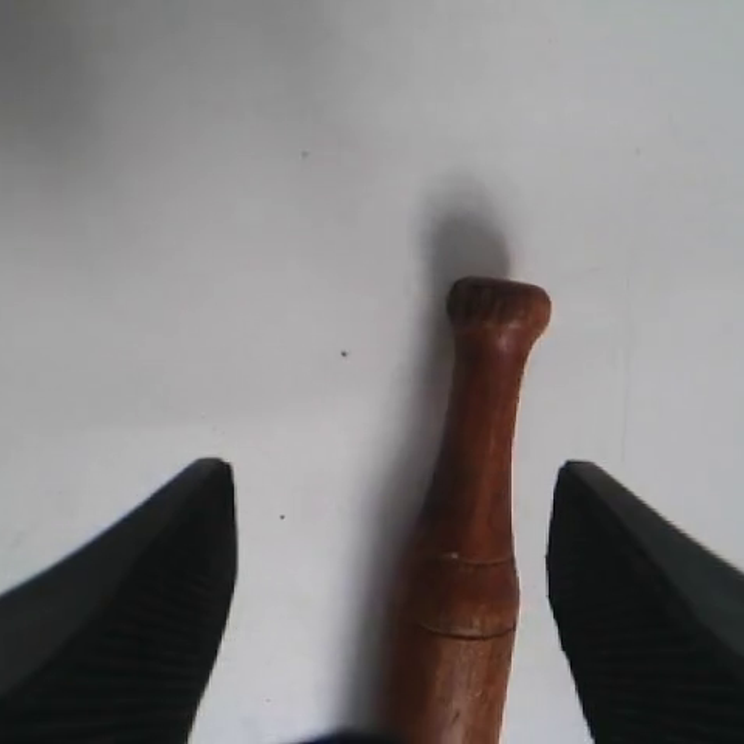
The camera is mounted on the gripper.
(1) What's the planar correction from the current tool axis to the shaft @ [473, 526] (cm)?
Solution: right by 1.9 cm, down by 2.5 cm
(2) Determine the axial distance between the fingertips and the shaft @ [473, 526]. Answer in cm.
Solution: 4.4 cm
